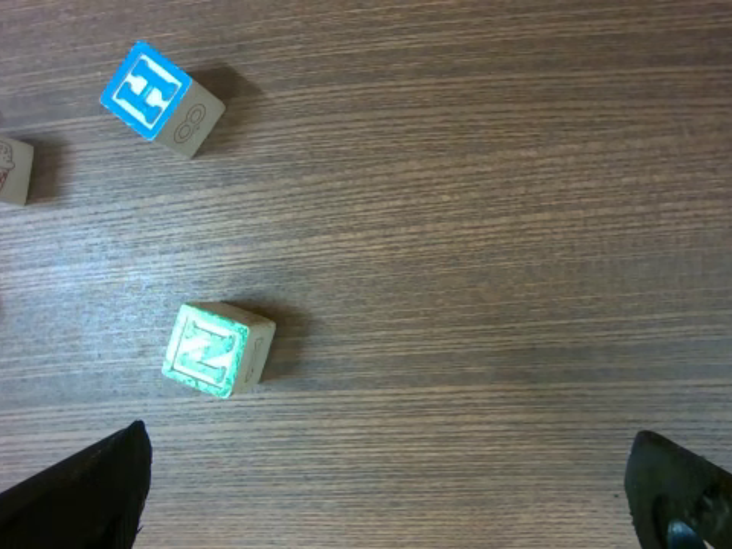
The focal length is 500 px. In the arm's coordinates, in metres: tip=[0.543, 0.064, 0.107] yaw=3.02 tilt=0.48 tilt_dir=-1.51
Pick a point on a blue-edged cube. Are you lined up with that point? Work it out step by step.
Blue-edged cube: at (154, 96)
Spot straight below the gripper: (415, 368)
Gap right in the image ≈ -0.101 m
Gap up in the image ≈ 0.108 m
Image right, in the arm's axes = (cos(yaw), sin(yaw)) = (cos(3.02), sin(3.02)) = (-0.993, 0.121)
Image up, in the arm's axes = (-sin(yaw), cos(yaw)) = (-0.121, -0.993)
Move = gap right * image right + gap up * image up = -0.101 * (-0.993, 0.121) + 0.108 * (-0.121, -0.993) = (0.087, -0.119) m
New position = tip + move = (0.543, 0.064) + (0.087, -0.119) = (0.630, -0.055) m
Length of the move = sqrt(0.087^2 + (-0.119)^2) = 0.147 m
Lined up (within 0.02 m)? 0.147 >= 0.02, so no
